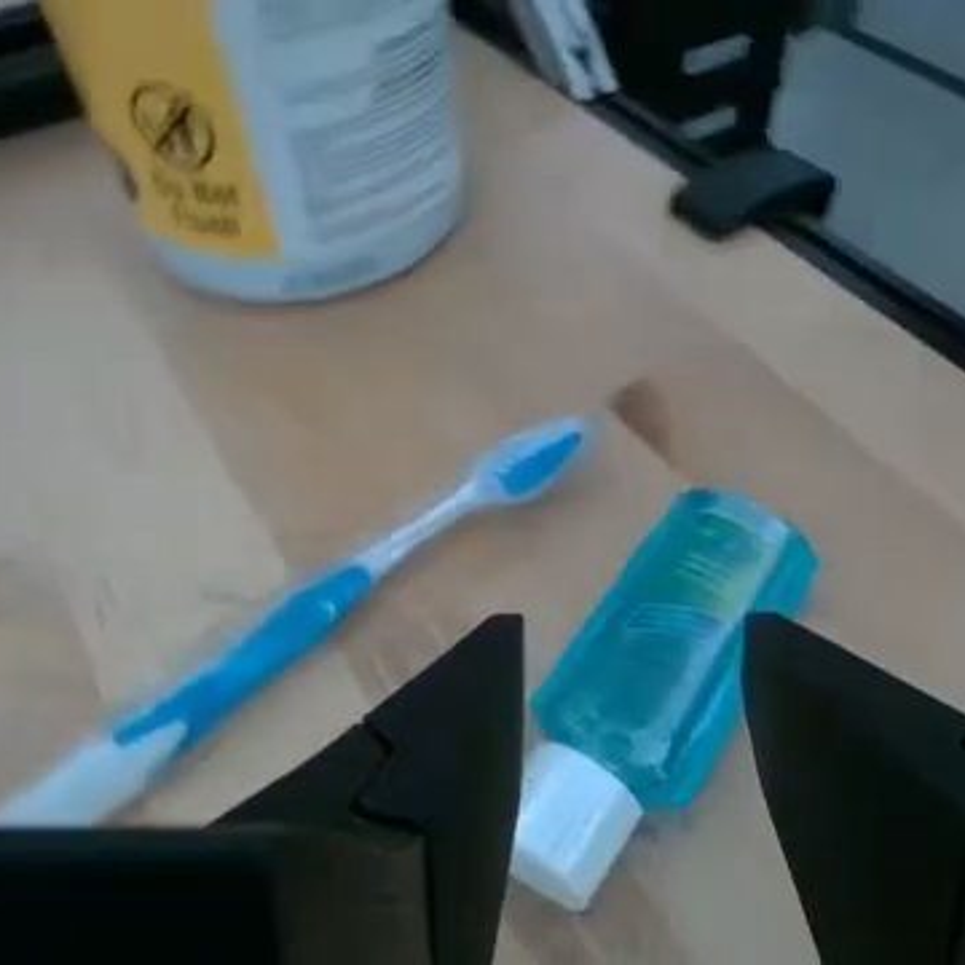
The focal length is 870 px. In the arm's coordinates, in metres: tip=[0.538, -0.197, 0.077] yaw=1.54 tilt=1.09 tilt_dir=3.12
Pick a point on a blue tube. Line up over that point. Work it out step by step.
Blue tube: at (668, 644)
Going straight down, the gripper lands at: (619, 814)
Offset right in the picture ≈ 0.011 m
Offset up in the picture ≈ 0.031 m
Picture right, in the arm's axes = (cos(yaw), sin(yaw)) = (cos(1.54), sin(1.54)) = (0.031, 1.000)
Picture up, in the arm's axes = (-sin(yaw), cos(yaw)) = (-1.000, 0.031)
Move = offset right * picture right + offset up * picture up = 0.011 * (0.031, 1.000) + 0.031 * (-1.000, 0.031) = (-0.031, 0.012) m
New position = tip + move = (0.538, -0.197) + (-0.031, 0.012) = (0.507, -0.185) m
Length of the move = sqrt((-0.031)^2 + 0.012^2) = 0.033 m
Already lined up (within 0.02 m)? 0.033 >= 0.02, so no
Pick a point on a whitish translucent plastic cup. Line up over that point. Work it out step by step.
Whitish translucent plastic cup: at (261, 135)
Going straight down, the gripper lands at: (619, 814)
Offset right in the picture ≈ -0.085 m
Offset up in the picture ≈ 0.160 m
Picture right, in the arm's axes = (cos(yaw), sin(yaw)) = (cos(1.54), sin(1.54)) = (0.031, 1.000)
Picture up, in the arm's axes = (-sin(yaw), cos(yaw)) = (-1.000, 0.031)
Move = offset right * picture right + offset up * picture up = -0.085 * (0.031, 1.000) + 0.160 * (-1.000, 0.031) = (-0.163, -0.080) m
New position = tip + move = (0.538, -0.197) + (-0.163, -0.080) = (0.375, -0.277) m
Length of the move = sqrt((-0.163)^2 + (-0.080)^2) = 0.182 m
Already lined up (within 0.02 m)? 0.182 >= 0.02, so no
